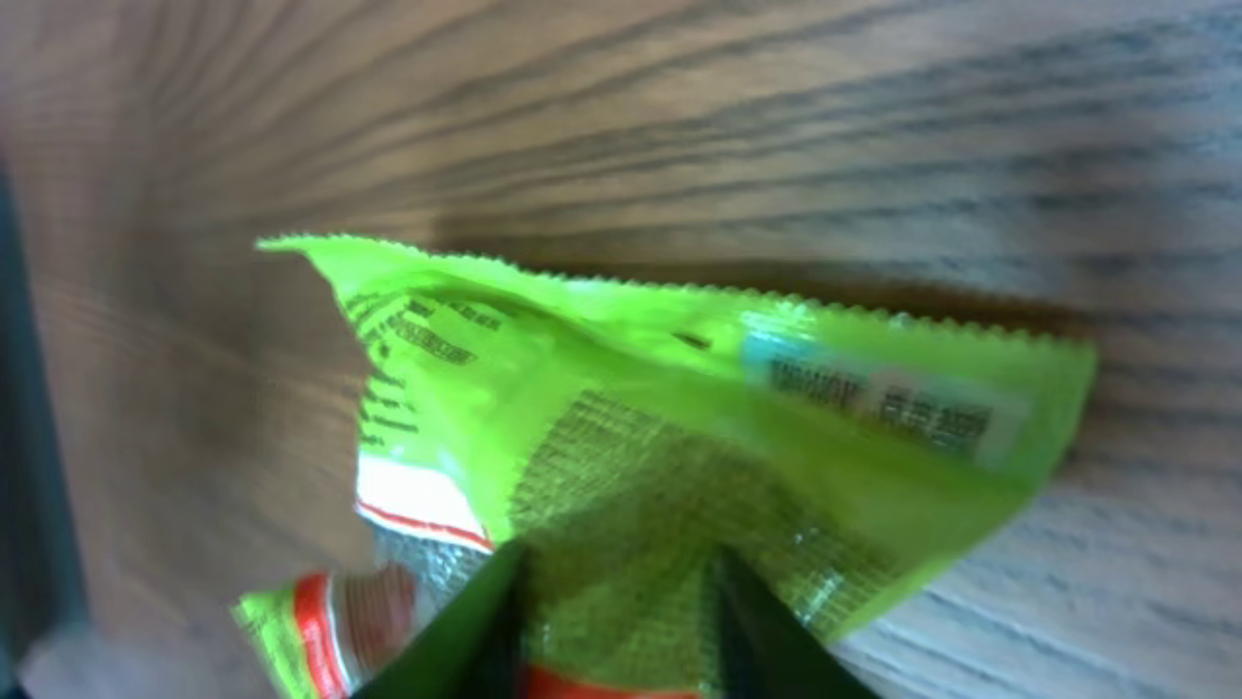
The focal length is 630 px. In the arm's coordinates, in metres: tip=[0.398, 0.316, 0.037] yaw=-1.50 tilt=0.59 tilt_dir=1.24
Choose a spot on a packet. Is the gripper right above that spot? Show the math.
Packet: at (631, 424)
Where the gripper would land: (613, 578)
Offset right in the image ≈ -0.005 m, ignoring height (the point only appears right of the landing spot because of the viewpoint)
Offset up in the image ≈ 0.019 m
Image right, in the arm's axes = (cos(yaw), sin(yaw)) = (cos(-1.50), sin(-1.50)) = (0.071, -0.997)
Image up, in the arm's axes = (-sin(yaw), cos(yaw)) = (0.997, 0.071)
Move = offset right × image right + offset up × image up = -0.005 × (0.071, -0.997) + 0.019 × (0.997, 0.071) = (0.019, 0.006) m
New position = tip + move = (0.398, 0.316) + (0.019, 0.006) = (0.417, 0.322) m
Length of the move = √(0.019² + 0.006²) = 0.01992 m
Lined up (within 0.02 m)? 0.01992 < 0.02, so yes
